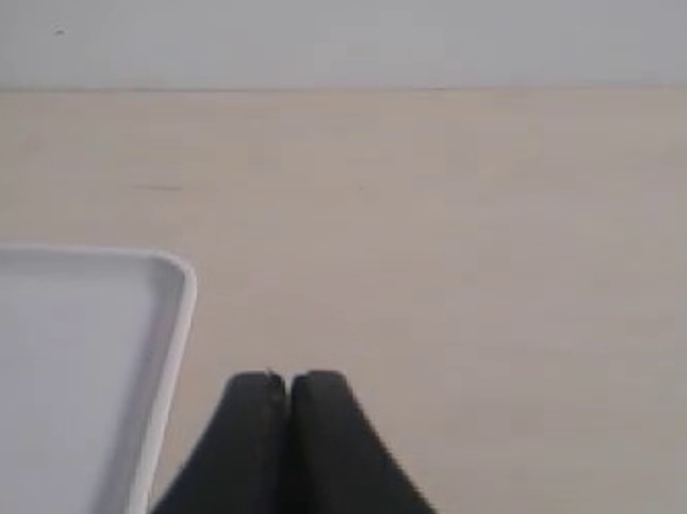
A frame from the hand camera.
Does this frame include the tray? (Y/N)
Y
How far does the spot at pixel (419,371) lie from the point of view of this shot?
Somewhere near 445 mm.
